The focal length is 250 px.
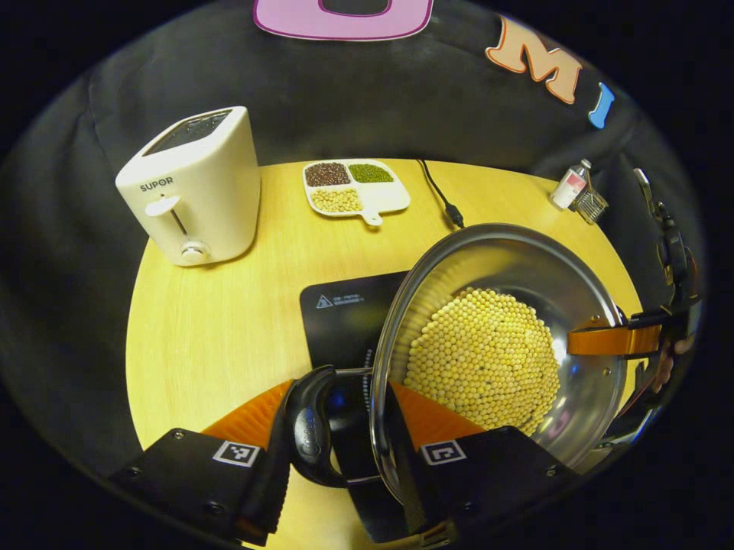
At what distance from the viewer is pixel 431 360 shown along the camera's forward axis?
179mm

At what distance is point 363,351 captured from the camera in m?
0.192

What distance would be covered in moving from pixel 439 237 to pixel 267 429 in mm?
319

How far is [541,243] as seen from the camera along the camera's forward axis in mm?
178

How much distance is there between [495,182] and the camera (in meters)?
0.472

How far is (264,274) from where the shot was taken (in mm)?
258

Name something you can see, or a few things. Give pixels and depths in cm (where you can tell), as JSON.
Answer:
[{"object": "black cable", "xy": [440, 190]}, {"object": "flat matte black induction cooktop", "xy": [344, 309], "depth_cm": 21.0}, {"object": "shiny silver steel pot", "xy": [523, 268], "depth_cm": 20.3}, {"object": "white divided dish", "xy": [357, 190], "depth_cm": 34.4}, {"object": "cream-white toaster", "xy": [191, 188], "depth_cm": 16.0}, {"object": "round wooden table", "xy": [210, 328], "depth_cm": 21.2}]

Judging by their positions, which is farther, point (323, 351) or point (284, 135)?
point (284, 135)

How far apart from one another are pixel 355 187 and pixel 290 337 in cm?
25.9

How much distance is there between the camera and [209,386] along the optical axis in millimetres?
178

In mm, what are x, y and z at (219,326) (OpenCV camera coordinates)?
(-152, 61, 215)

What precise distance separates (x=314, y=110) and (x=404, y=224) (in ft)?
0.853

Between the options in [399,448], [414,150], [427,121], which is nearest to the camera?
[399,448]

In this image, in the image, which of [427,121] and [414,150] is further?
[414,150]

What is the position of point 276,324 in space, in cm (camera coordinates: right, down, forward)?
(-9.0, 5.7, 22.9)

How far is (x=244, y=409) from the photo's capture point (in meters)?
0.095

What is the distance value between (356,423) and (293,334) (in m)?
0.114

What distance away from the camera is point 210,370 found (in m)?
0.188
